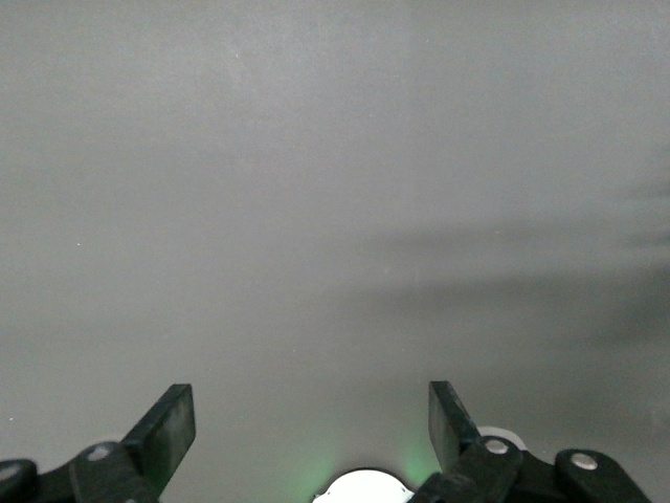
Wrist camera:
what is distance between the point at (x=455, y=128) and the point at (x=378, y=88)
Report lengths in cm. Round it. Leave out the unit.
11
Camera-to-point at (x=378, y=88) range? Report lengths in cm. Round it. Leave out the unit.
49
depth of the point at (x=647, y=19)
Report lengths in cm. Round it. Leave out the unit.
46
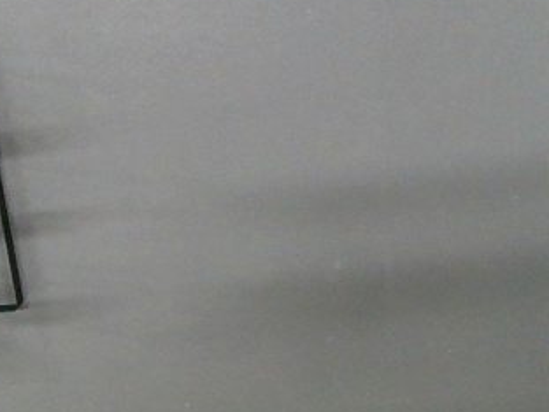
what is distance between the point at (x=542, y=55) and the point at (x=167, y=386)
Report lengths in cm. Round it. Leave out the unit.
41
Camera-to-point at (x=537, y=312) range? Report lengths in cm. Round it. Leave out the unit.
59
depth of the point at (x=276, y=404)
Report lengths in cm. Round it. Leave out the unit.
59
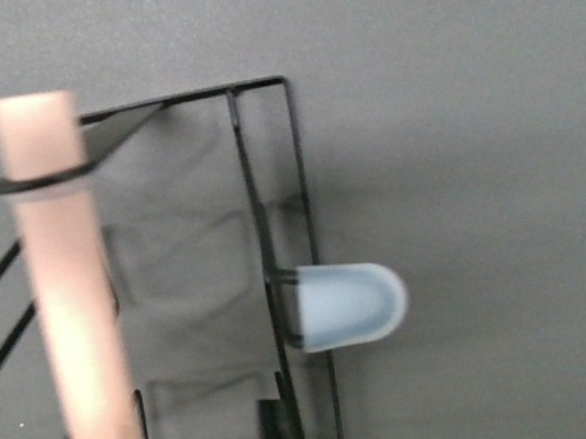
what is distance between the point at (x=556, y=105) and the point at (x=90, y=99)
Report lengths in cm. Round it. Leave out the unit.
21
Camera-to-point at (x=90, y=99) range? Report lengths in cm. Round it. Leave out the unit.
26
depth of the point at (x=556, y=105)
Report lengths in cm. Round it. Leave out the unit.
28
